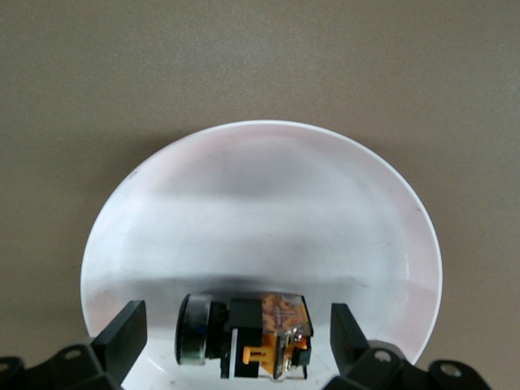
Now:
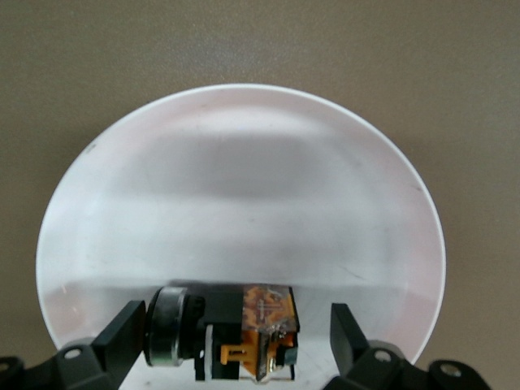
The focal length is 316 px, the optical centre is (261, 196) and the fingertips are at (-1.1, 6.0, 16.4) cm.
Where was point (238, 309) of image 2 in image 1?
[258, 315]
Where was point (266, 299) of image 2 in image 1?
[281, 306]
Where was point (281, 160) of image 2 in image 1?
[296, 182]
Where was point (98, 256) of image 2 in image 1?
[134, 263]
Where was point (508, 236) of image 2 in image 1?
[498, 249]
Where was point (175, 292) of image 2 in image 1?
[202, 299]
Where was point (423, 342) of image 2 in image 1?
[423, 343]
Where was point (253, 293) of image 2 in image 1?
[269, 301]
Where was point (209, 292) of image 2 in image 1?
[231, 299]
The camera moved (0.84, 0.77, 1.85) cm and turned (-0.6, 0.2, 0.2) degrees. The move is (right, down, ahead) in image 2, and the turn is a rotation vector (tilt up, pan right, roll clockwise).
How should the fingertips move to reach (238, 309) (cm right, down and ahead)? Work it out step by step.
In image 1: (258, 315)
Lens distortion: small
Without the rotation = (258, 315) rotated by (0.6, -0.2, -0.2) degrees = (257, 311)
Parallax in x = 257 - 238 = 19 px
Pixels from centre = 257 - 261 = -4 px
Depth = (focal length * move right - pixels from centre * move ahead) / parallax = (316 * 0.84 - (-4) * 1.85) / 19 = (265.44 - (-7.4)) / 19 = 272.84 / 19 = 14.4 cm
Right of the camera = (x - centre x) * depth / focal length = (238 - 261) * 14.4 / 316 = -1.0 cm
Down from the camera = (y - centre y) * depth / focal length = (309 - 196) * 14.4 / 316 = 5.1 cm
From the fingertips = (right, down, depth) - fingertips = (-1.0, 5.1, 14.4) - (-1.1, 6.0, 16.4) = (0.1, -0.9, -2.0) cm
Between the fingers? maybe
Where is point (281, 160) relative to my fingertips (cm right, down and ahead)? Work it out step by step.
In image 1: (296, 182)
Lens distortion: small
Without the rotation = (296, 182) rotated by (0.6, -0.2, -0.2) degrees = (295, 179)
Parallax in y = 179 - 160 = 19 px
Pixels from centre = 179 - 196 = -17 px
Depth = (focal length * move down - pixels from centre * move ahead) / parallax = (316 * 0.77 - (-17) * 1.85) / 19 = (243.32 - (-31.45)) / 19 = 274.77 / 19 = 14.5 cm
Right of the camera = (x - centre x) * depth / focal length = (281 - 261) * 14.5 / 316 = 0.9 cm
Down from the camera = (y - centre y) * depth / focal length = (160 - 196) * 14.5 / 316 = -1.7 cm
From the fingertips = (right, down, depth) - fingertips = (0.9, -1.7, 14.5) - (-1.1, 6.0, 16.4) = (2.0, -7.7, -1.9) cm
Between the fingers? no
